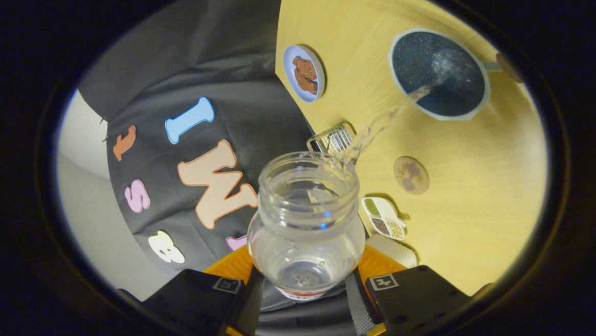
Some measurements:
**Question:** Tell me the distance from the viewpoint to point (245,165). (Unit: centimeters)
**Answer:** Its depth is about 68.4 centimeters.

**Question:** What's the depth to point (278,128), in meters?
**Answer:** Somewhere near 0.703 meters.

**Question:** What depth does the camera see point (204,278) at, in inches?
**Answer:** I'd say 2.5 inches.

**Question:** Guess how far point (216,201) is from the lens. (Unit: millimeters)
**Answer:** Close to 665 millimeters.

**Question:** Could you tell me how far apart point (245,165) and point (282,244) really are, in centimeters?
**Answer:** The distance is about 64.1 centimeters.

